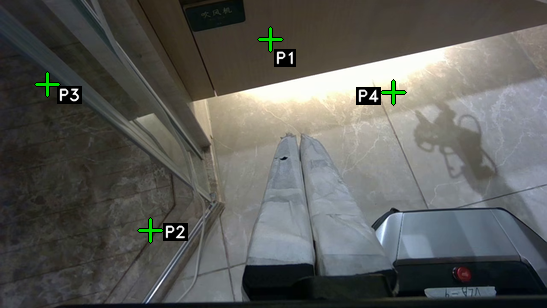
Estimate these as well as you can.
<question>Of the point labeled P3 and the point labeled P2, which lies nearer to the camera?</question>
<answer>Between the point labeled P3 and the point labeled P2, the one more in the foreground is the point labeled P2.</answer>
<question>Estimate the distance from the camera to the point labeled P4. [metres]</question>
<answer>The depth of the point labeled P4 is 0.911 m.</answer>
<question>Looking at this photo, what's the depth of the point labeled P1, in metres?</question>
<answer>From the lens, the point labeled P1 is about 0.554 m away.</answer>
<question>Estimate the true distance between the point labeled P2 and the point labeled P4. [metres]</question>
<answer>The estimated distance from the point labeled P4 to the point labeled P2 is 0.849 m.</answer>
